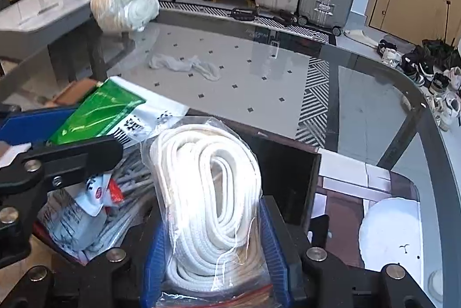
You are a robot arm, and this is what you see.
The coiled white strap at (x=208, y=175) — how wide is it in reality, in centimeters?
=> 4.1
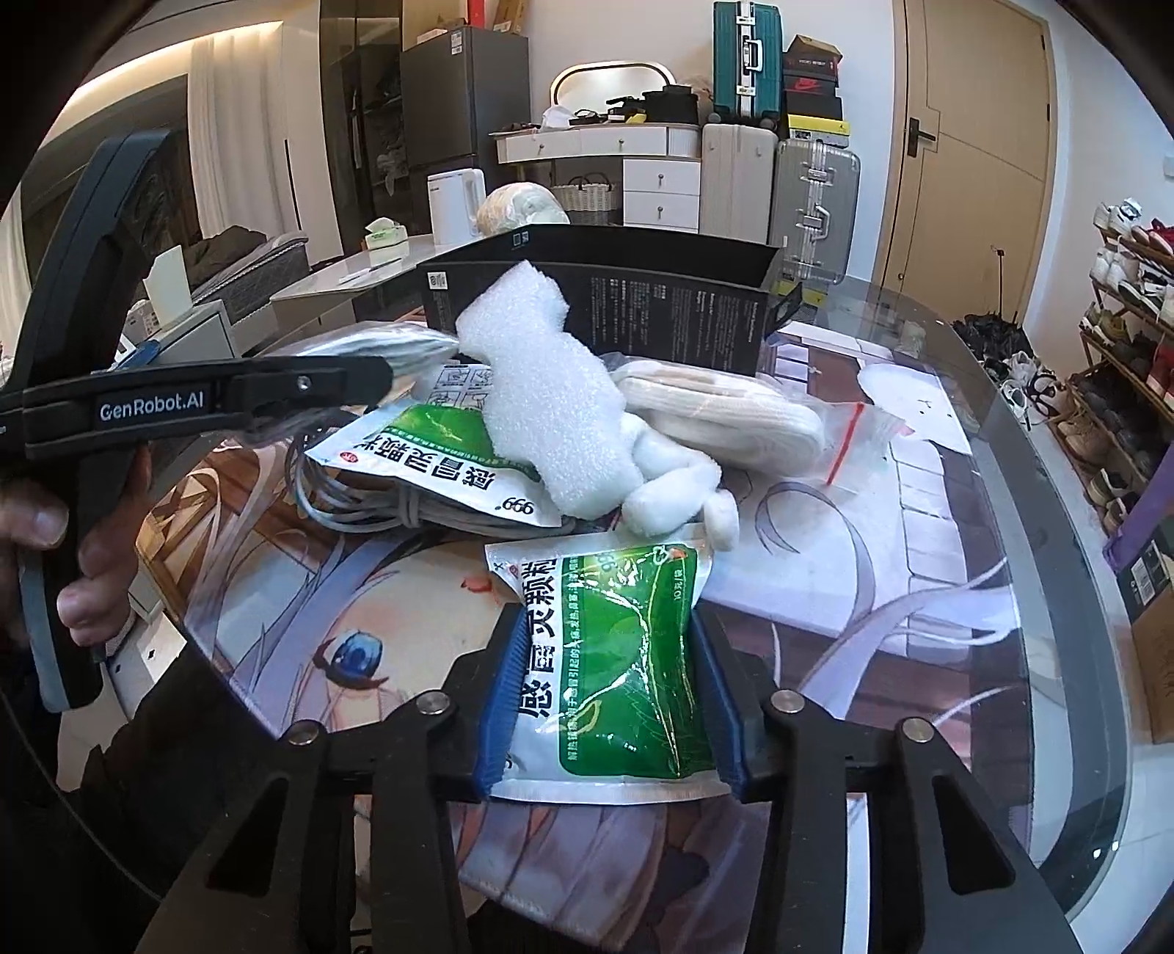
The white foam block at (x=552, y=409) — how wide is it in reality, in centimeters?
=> 3.9
